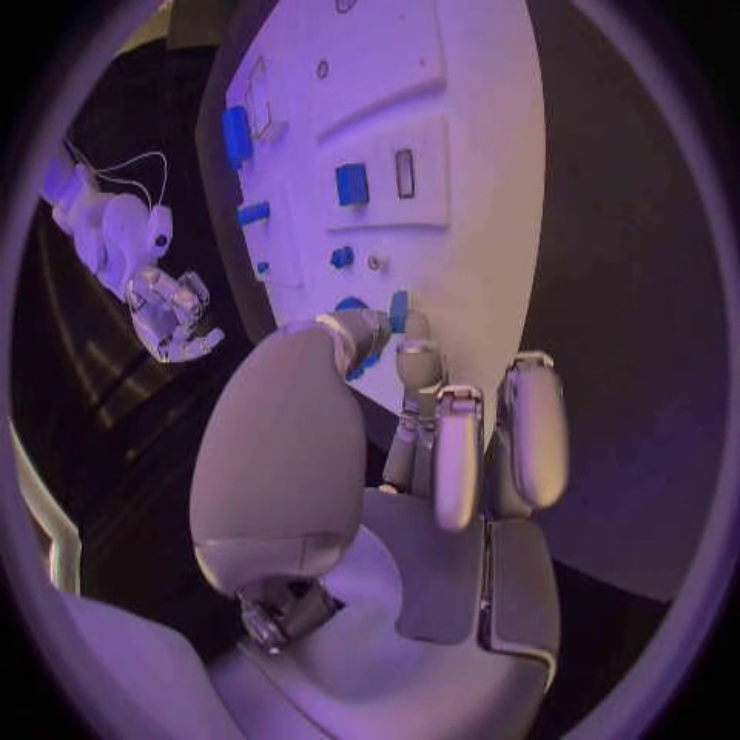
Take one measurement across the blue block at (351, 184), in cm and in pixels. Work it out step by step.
Real size: about 2.4 cm
Opposite edges: (349, 163), (354, 203)
Size in the image = sqrt((354 - 349)^2 + (203 - 163)^2) = 40 px
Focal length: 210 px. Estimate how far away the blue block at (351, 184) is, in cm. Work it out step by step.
Distance from the camera = focal length * real size / size in the image = 210 * 2.4 / 40 = 12.6 cm
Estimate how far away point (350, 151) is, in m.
0.122
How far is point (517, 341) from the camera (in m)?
0.119
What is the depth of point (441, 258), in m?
0.128
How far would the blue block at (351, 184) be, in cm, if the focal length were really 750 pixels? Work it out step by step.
Distance from the camera = focal length * real size / size in the image = 750 * 2.4 / 40 = 45.0 cm
